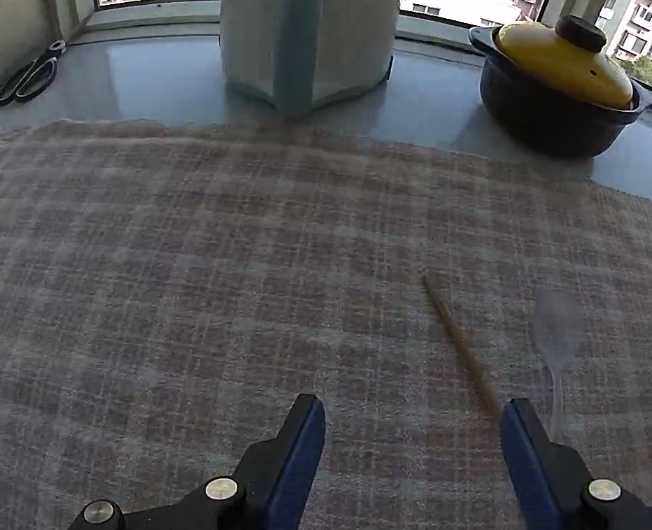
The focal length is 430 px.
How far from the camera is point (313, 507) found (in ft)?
0.60

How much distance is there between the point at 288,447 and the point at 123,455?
151 millimetres

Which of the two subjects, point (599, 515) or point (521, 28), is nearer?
point (599, 515)

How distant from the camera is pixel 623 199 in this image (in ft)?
1.08

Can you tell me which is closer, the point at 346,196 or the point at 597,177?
the point at 346,196

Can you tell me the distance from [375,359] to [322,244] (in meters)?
0.09

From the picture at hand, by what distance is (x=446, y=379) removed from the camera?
223mm

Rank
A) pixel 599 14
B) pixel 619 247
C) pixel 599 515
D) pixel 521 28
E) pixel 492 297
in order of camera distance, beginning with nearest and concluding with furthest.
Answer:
pixel 599 515 < pixel 492 297 < pixel 619 247 < pixel 521 28 < pixel 599 14

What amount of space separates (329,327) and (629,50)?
1.873 feet

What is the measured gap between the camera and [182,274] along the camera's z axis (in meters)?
0.26

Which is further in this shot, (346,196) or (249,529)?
(346,196)

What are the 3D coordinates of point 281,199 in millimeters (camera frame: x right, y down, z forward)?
(-32, -46, 299)

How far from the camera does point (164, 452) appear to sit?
19.4cm

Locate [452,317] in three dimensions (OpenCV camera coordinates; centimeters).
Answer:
(7.5, 3.1, 24.7)

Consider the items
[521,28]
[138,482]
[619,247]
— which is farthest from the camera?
[521,28]

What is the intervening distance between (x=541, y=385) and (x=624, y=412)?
6.3 centimetres

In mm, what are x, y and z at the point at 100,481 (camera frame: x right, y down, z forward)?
(-123, 106, 181)

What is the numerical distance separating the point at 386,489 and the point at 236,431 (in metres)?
0.08

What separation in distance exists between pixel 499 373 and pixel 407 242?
0.10m

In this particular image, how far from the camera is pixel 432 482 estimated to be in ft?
0.62

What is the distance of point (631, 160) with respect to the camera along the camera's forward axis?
1.247ft

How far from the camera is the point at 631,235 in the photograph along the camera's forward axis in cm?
30.1

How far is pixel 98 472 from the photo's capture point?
7.23 inches
